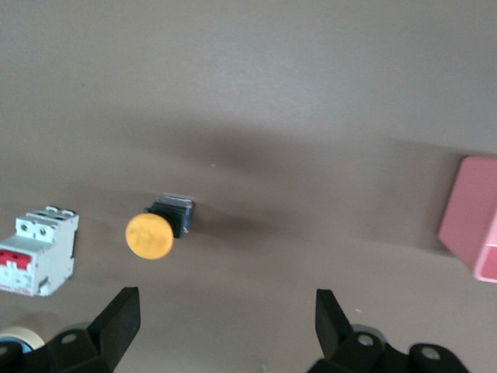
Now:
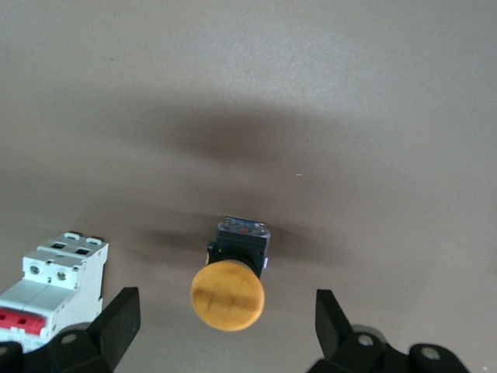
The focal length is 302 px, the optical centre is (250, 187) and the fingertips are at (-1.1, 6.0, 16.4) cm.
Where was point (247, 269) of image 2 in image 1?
[161, 218]
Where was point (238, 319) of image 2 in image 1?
[156, 250]
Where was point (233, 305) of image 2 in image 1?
[152, 240]
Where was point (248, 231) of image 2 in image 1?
[176, 203]
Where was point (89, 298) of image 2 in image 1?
[63, 253]
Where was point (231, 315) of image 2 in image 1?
[151, 248]
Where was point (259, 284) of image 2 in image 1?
[168, 227]
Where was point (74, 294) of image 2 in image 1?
[51, 245]
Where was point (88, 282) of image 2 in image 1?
[63, 240]
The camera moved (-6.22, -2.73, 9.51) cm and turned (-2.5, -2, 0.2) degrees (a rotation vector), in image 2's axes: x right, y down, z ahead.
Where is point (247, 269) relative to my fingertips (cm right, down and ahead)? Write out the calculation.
Same point in image 1: (161, 218)
Lens distortion: small
Corrected for the turn = (161, 218) rotated by (2.5, 2, -0.2) degrees = (173, 205)
Disparity in x = 173 − 247 = -74 px
Pixels from centre = 173 − 250 = -77 px
Depth = (focal length × move right − pixels from centre × move ahead) / disparity = (302 × (-6.22) − (-77) × 9.51) / (-74) = (-1878.44 − (-732.27)) / (-74) = -1146.17 / (-74) = 15.5 cm
Right of the camera = (x − centre x) × depth / focal length = (247 − 250) × 15.5 / 302 = -0.2 cm
Down from the camera = (y − centre y) × depth / focal length = (269 − 187) × 15.5 / 302 = 4.2 cm
Offset = (right, down, depth) − fingertips = (-0.2, 4.2, 15.5) − (-1.1, 6.0, 16.4) = (0.9, -1.8, -0.9) cm
Would closing now pinch that exact spot? no
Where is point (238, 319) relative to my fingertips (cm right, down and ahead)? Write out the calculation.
Same point in image 1: (156, 250)
Lens distortion: small
Corrected for the turn = (156, 250) rotated by (2.5, 2, -0.2) degrees = (168, 236)
Disparity in y = 236 − 319 = -83 px
Pixels from centre = 236 − 187 = 49 px
Depth = (focal length × move down − pixels from centre × move ahead) / disparity = (302 × (-2.73) − 49 × 9.51) / (-83) = (-824.46 − 465.99) / (-83) = -1290.45 / (-83) = 15.5 cm
Right of the camera = (x − centre x) × depth / focal length = (238 − 250) × 15.5 / 302 = -0.6 cm
Down from the camera = (y − centre y) × depth / focal length = (319 − 187) × 15.5 / 302 = 6.8 cm
Offset = (right, down, depth) − fingertips = (-0.6, 6.8, 15.5) − (-1.1, 6.0, 16.4) = (0.5, 0.8, -0.9) cm
Would closing now pinch that exact spot? yes
